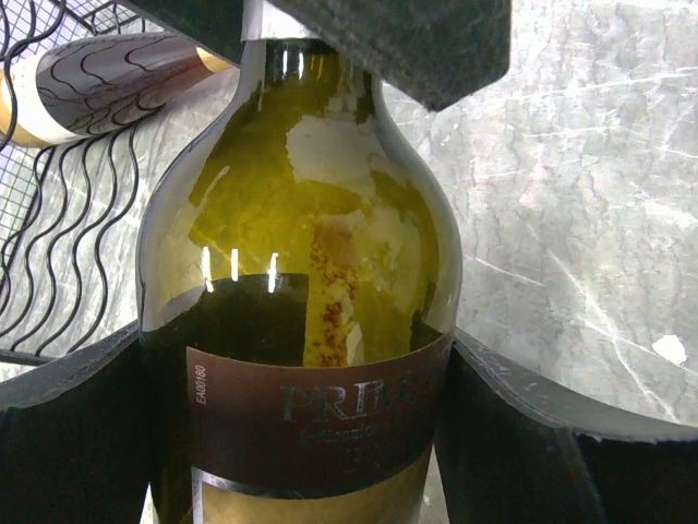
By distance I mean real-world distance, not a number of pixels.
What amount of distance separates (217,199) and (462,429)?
72 mm

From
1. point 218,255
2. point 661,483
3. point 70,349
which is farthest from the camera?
point 70,349

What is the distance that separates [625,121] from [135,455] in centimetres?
22.5

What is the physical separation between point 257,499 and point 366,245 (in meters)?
0.052

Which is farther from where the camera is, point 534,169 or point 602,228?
point 534,169

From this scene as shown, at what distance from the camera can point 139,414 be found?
107 mm

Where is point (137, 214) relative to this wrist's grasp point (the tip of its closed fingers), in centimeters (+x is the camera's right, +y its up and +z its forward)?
(-15.3, 5.6, 21.5)

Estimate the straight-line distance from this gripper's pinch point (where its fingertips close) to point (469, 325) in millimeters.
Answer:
93

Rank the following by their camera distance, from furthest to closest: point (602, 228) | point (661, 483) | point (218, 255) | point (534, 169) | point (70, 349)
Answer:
point (70, 349)
point (534, 169)
point (602, 228)
point (218, 255)
point (661, 483)

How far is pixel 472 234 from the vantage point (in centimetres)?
22.6

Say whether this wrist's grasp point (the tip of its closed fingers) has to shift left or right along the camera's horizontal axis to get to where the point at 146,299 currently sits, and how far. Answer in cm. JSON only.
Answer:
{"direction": "left", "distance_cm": 2.6}

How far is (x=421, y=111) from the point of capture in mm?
265

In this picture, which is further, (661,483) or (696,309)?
(696,309)

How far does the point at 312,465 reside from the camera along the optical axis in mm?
86

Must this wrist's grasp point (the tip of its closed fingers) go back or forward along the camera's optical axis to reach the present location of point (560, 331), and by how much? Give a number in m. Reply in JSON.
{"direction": "forward", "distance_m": 0.046}

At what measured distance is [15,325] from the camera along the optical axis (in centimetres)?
39.5

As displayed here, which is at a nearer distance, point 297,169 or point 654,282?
point 297,169

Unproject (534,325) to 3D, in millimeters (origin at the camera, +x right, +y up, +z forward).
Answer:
(77, -26, 199)

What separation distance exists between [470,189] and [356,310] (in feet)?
0.551

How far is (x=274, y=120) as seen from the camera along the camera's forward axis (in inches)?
3.37

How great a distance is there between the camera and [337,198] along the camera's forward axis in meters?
0.082

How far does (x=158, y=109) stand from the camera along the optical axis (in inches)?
14.96

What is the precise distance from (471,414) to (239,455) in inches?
1.89

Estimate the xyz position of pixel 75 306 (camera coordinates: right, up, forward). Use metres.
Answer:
(-0.219, -0.035, 0.362)

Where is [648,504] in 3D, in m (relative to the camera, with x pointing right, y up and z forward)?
(0.032, -0.026, 0.052)

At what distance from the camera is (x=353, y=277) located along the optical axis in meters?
0.082

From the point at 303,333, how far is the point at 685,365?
0.157 metres
